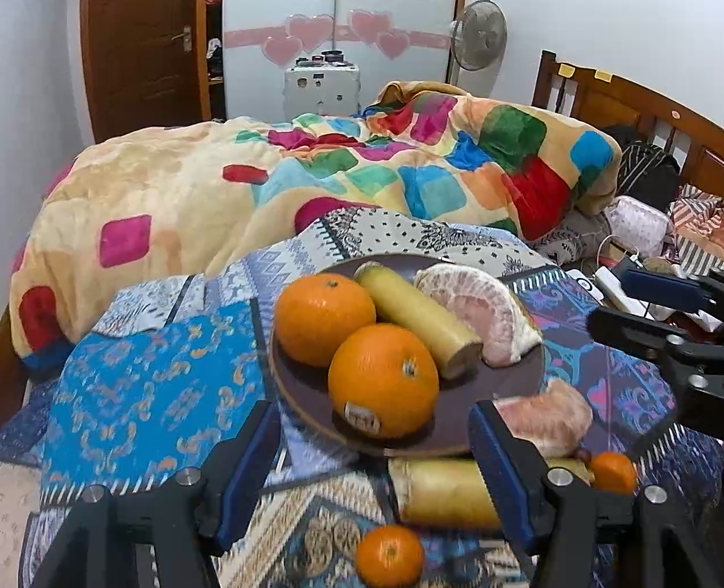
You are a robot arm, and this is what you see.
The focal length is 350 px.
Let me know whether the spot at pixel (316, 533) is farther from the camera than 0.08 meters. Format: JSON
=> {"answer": true}
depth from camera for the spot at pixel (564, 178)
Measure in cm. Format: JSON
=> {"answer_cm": 56.3}
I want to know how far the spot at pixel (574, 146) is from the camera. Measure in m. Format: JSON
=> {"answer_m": 0.549}
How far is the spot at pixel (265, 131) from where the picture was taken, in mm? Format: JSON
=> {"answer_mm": 841}
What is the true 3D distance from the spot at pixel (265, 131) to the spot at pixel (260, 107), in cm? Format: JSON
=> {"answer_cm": 112.6}
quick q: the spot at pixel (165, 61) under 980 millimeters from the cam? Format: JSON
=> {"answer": false}
